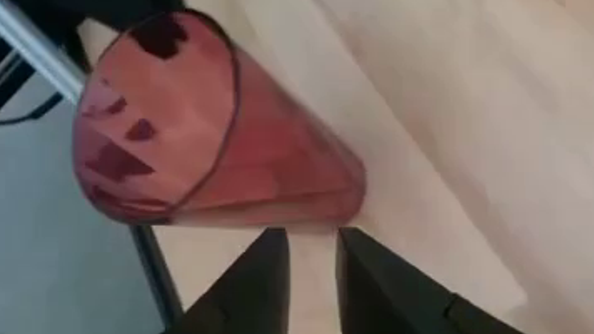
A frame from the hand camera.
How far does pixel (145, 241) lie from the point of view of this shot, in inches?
16.2
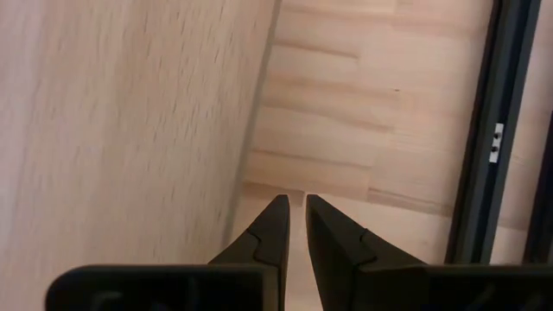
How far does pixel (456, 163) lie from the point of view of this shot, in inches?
8.7
